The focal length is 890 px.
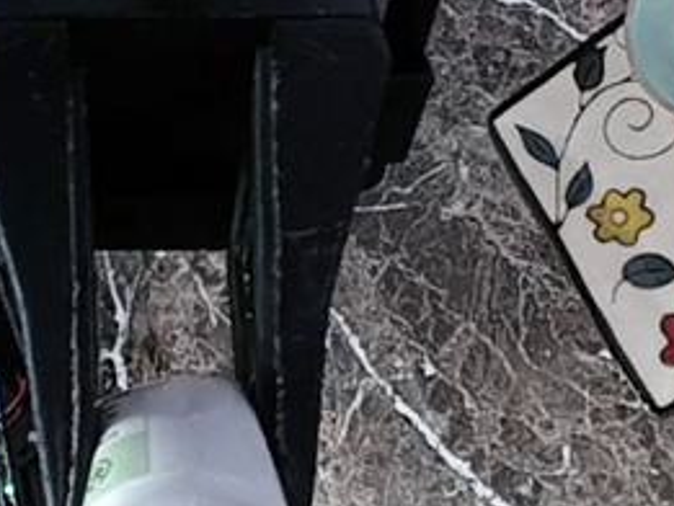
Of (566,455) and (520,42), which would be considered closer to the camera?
(566,455)

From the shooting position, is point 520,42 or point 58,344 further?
point 520,42

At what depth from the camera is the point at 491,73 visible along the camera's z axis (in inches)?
21.51

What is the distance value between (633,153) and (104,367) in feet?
1.242

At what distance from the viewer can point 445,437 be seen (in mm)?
464

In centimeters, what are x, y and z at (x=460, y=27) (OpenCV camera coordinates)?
(8.5, -14.8, 57.5)

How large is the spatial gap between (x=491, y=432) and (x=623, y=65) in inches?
8.46

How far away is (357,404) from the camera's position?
1.634 ft

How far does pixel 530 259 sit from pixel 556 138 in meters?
0.070

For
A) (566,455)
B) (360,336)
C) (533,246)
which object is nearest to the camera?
(566,455)

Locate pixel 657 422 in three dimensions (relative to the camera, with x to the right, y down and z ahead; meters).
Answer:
(0.156, 0.084, 0.410)

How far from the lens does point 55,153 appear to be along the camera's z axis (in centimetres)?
12.5

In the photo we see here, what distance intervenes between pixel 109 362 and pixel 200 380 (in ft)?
1.649

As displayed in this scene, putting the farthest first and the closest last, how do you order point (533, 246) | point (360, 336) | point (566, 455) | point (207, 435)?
point (360, 336) → point (533, 246) → point (566, 455) → point (207, 435)

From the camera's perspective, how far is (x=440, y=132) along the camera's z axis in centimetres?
54.8

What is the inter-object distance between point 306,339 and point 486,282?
14.67 inches

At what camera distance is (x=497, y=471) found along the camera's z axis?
442 millimetres

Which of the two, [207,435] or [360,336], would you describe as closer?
[207,435]

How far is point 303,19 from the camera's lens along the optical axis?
138mm

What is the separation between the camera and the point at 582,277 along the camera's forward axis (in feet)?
1.454

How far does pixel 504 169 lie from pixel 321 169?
39.6cm

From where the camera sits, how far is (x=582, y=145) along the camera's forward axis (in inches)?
18.93

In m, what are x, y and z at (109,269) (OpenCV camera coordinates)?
(-0.169, 0.014, 0.646)
